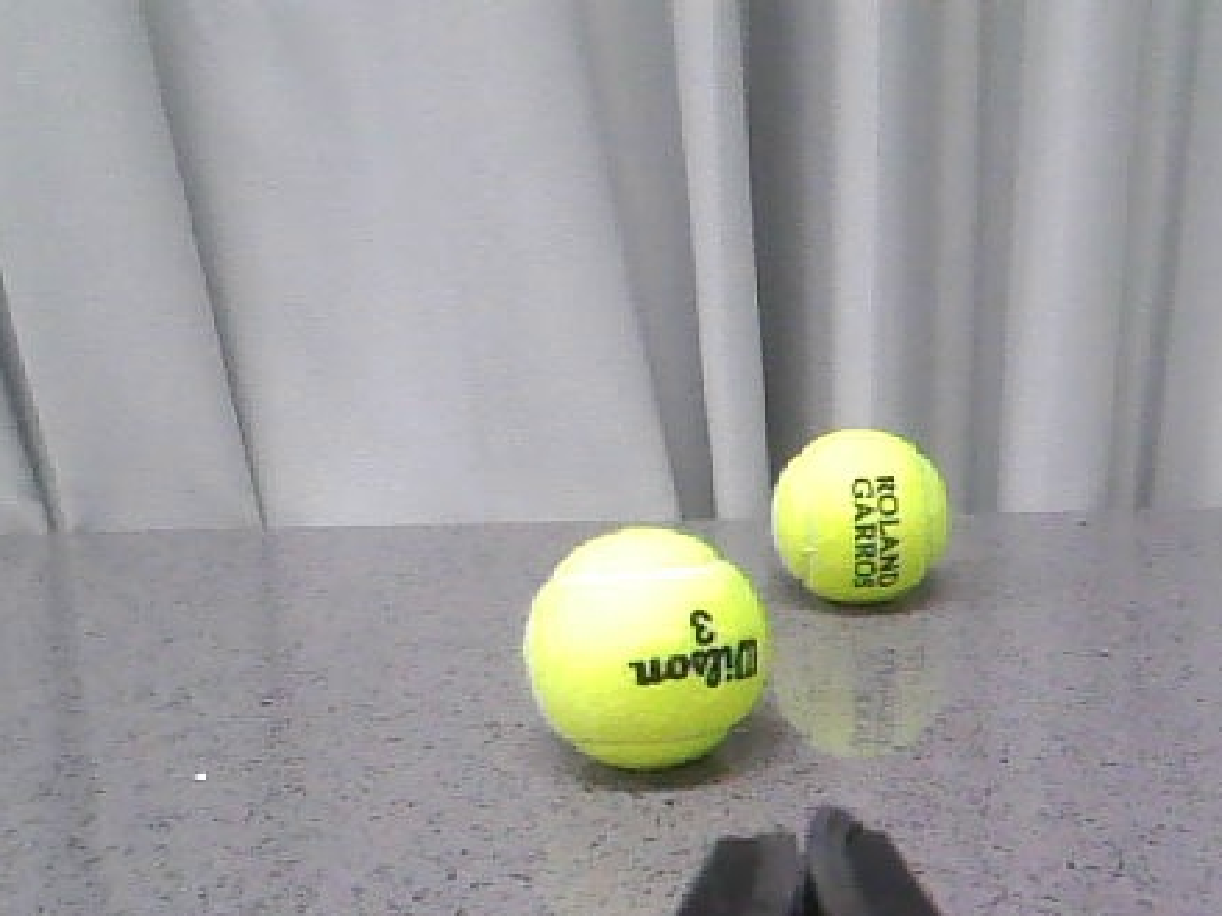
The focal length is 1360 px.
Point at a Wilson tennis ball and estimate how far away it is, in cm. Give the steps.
Location: (644, 633)
Edges: (558, 734), (730, 563)
Size in the image = √((730 - 558)² + (734 - 563)²) = 243 px
Actual size ≈ 6.6 cm
Depth = focal length · actual size / size in the image = 1360 · 6.6 / 243 = 36.9 cm
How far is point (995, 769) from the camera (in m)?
0.39
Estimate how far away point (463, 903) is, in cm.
32.5
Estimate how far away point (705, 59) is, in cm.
58.1
